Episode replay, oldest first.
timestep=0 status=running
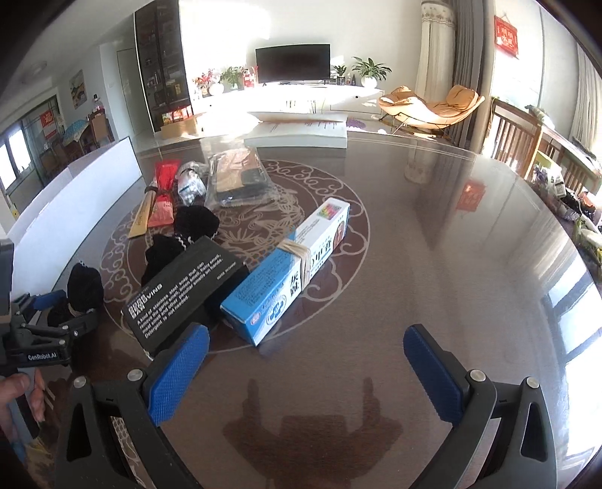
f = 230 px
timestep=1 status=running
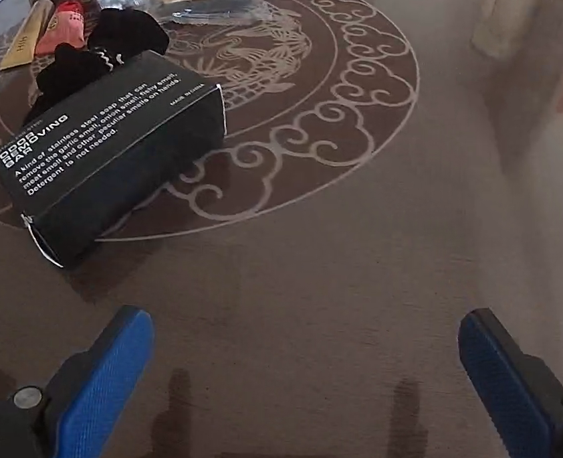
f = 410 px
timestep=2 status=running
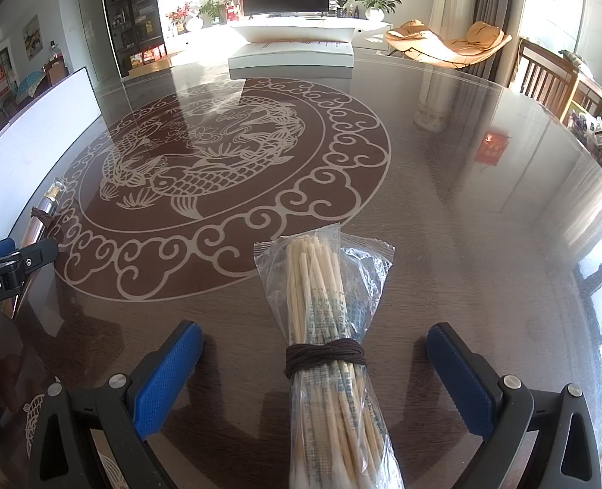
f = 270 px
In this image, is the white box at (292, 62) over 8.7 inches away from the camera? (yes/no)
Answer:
yes
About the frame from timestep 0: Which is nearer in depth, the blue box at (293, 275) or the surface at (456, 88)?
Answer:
the blue box at (293, 275)
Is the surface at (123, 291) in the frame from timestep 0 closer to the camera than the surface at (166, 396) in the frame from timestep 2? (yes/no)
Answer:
no
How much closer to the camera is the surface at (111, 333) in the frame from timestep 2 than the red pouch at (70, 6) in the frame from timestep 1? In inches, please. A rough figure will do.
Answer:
6 inches
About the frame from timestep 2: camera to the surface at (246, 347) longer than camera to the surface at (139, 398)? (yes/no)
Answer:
yes
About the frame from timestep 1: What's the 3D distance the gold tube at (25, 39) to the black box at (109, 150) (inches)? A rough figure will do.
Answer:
10 inches
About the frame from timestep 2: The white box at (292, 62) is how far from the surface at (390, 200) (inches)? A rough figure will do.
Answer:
15 inches
